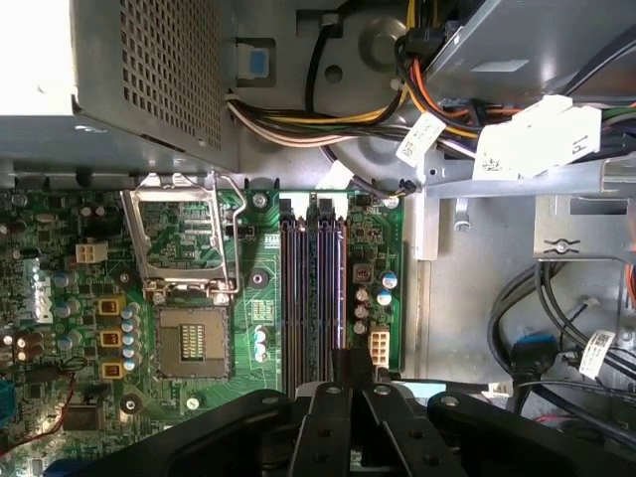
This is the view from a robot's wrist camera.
Operator: Tell me how far into the scene the green motherboard seen at [60, 299] sits, measured from the camera. Measure in centimeters. Say it as you would aloud.
Robot: Twenty-two centimetres
Operator: Give the depth of the square silver processor socket seen at [194, 343] relative to the camera. Measure in centimeters. Say it as you would aloud.
Robot: Twenty-two centimetres
Operator: What's the distance from my viewpoint to point [321, 309] (centimeters)? Say it as you would aloud.
Robot: Twenty-two centimetres
Operator: the camera and point [552, 445] more than 16 centimetres apart? Return a boolean.
Robot: False
Operator: Point [183, 119]: less than 20 centimetres from camera? Return a boolean.
Robot: True
